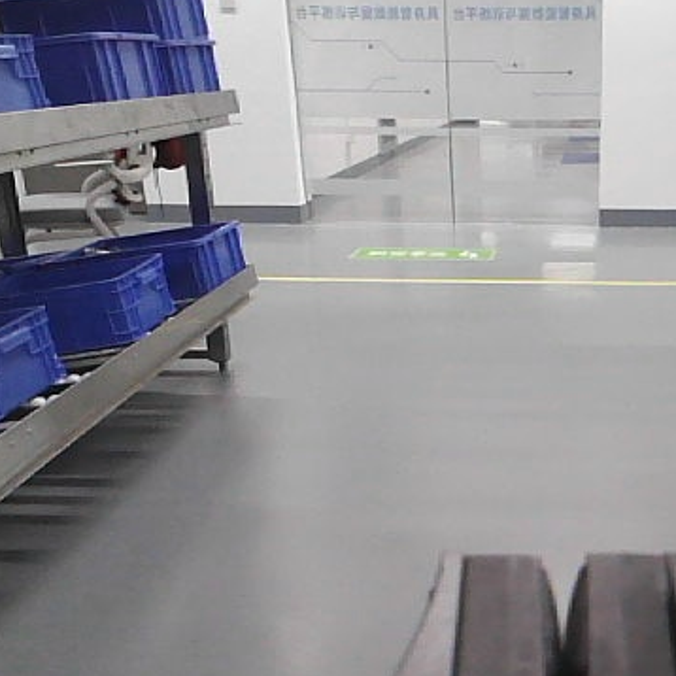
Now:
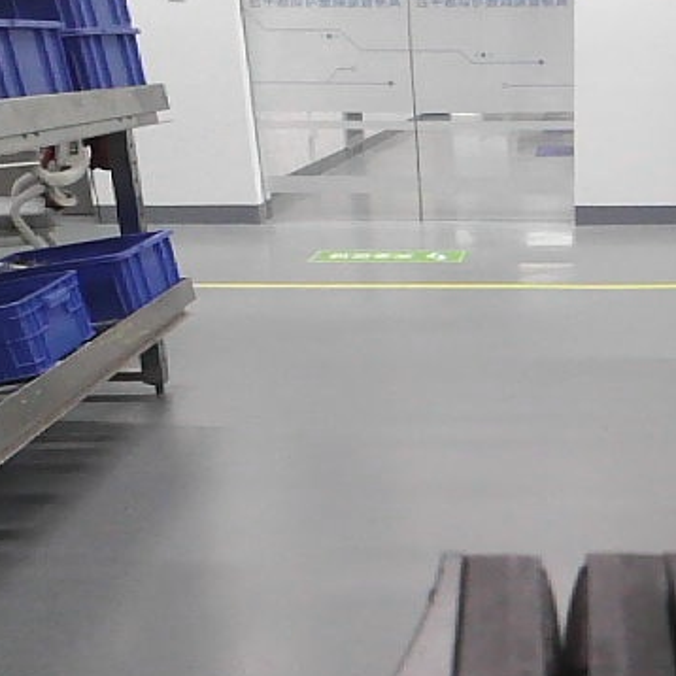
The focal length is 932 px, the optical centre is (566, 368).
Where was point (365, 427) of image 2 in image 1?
[409, 401]
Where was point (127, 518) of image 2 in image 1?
[204, 471]
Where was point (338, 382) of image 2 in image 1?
[383, 363]
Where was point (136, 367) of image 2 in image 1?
[203, 346]
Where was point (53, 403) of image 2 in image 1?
[144, 367]
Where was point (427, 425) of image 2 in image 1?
[465, 400]
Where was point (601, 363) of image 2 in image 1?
[623, 350]
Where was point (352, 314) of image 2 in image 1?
[392, 304]
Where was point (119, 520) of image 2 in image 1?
[198, 472]
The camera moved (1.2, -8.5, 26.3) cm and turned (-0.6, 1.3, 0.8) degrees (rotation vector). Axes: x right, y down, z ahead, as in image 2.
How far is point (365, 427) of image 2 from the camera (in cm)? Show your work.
Match in image 1: (409, 401)
Lens distortion: small
Corrected for the turn = (409, 401) rotated by (0.6, -1.3, -0.8) degrees = (388, 394)
Disparity in y = 394 − 427 = -33 px
Pixels from centre = 394 − 368 = 26 px
Depth = (focal length × move down − pixels from centre × move ahead) / disparity = (932 × (-8.5) − 26 × 26.3) / (-33) = (-7922 − 683.8) / (-33) = -8605.8 / (-33) = 260.8 cm
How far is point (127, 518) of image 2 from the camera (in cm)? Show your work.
Match in image 1: (204, 471)
Lens distortion: small
Corrected for the turn = (204, 471) rotated by (0.6, -1.3, -0.8) degrees = (181, 467)
Disparity in x = 181 − 127 = 54 px
Pixels from centre = 181 − 566 = -385 px
Depth = (focal length × move right − pixels from centre × move ahead) / disparity = (932 × 1.2 − (-385) × 26.3) / 54 = (1118.4 − (-10125.5)) / 54 = 11243.9 / 54 = 208.2 cm
